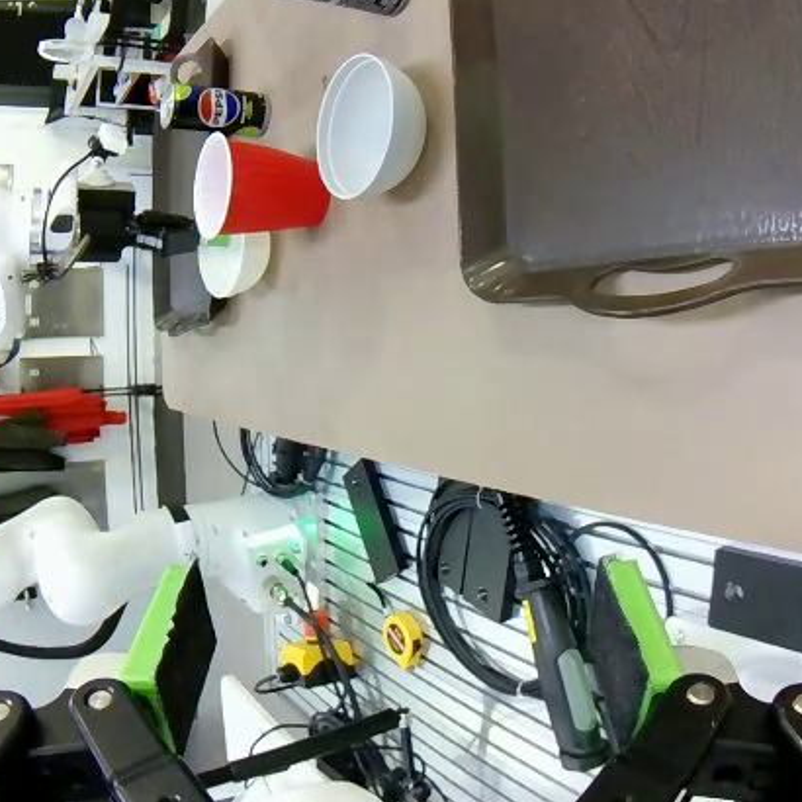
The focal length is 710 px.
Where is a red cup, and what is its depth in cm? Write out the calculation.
Position in the image: (253, 186)
Edges: (254, 146), (265, 231)
Size in pixels = √((265 - 254)² + (231 - 146)²) = 86 px
Actual size ≈ 7.9 cm
Depth = focal length × actual size / size in pixels = 710 × 7.9 / 86 = 65.2 cm
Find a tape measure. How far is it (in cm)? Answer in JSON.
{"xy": [401, 632], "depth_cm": 82.9}
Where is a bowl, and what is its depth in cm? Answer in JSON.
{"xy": [370, 124], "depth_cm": 56.9}
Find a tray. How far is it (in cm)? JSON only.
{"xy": [679, 94], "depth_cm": 32.8}
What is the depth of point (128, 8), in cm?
319.0
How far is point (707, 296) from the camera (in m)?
0.299
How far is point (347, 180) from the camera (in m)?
0.559
